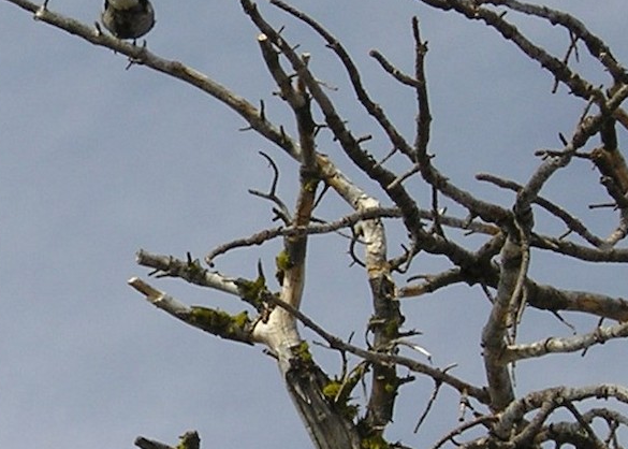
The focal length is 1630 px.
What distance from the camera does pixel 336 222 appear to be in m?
6.87

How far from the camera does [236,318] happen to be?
8367 millimetres

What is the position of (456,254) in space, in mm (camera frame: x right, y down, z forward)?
(657, 137, 7577)

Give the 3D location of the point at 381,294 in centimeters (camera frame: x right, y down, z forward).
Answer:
(35, 36, 837)

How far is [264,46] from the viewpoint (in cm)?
777

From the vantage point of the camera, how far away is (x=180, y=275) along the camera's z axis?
8.33m

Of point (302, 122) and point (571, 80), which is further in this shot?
point (302, 122)

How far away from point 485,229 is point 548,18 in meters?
0.95

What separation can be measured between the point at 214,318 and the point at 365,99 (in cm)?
222

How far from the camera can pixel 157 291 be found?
8394mm

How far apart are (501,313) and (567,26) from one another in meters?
1.27

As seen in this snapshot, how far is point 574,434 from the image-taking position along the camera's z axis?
22.2ft

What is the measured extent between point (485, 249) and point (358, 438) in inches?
45.0

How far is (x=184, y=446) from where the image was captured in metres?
7.40

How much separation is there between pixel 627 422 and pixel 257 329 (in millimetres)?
2587

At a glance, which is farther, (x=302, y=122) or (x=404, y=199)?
(x=302, y=122)

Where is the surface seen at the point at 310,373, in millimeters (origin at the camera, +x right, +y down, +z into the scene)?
(-15, 735, 8059)

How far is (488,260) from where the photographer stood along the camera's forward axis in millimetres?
7701

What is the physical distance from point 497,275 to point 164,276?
5.61 feet

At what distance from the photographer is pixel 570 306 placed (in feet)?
26.0

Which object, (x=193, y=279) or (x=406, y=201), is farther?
(x=193, y=279)
